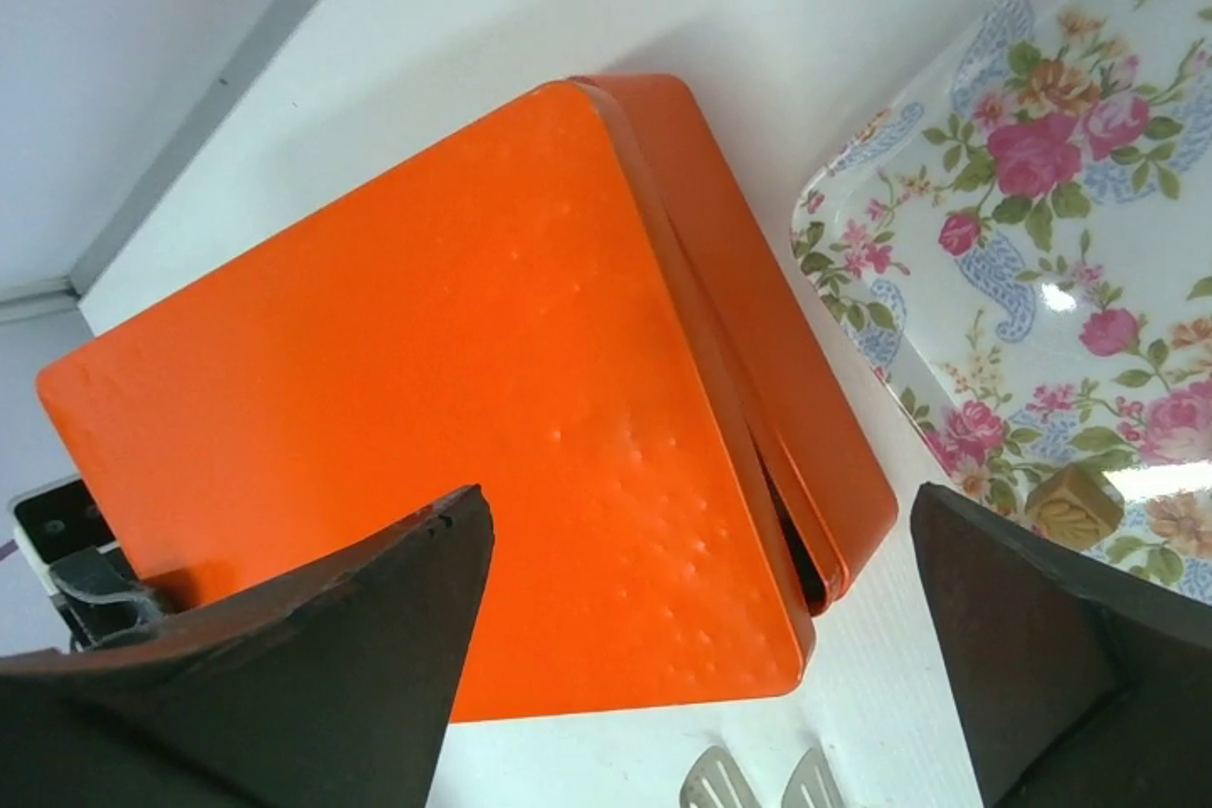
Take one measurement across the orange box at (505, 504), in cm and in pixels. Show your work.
Actual size ≈ 19.6 cm
Opposite edges: (340, 201), (617, 708)
Apparent size = sqrt((617 - 340)^2 + (708 - 201)^2) = 578 px
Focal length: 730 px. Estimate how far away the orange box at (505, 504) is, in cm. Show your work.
Depth = focal length * actual size / apparent size = 730 * 19.6 / 578 = 24.8 cm
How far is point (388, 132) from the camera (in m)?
0.361
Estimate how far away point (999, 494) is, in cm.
25.0
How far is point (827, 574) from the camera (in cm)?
23.9
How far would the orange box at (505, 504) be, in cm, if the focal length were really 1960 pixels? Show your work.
Depth = focal length * actual size / apparent size = 1960 * 19.6 / 578 = 66.5 cm
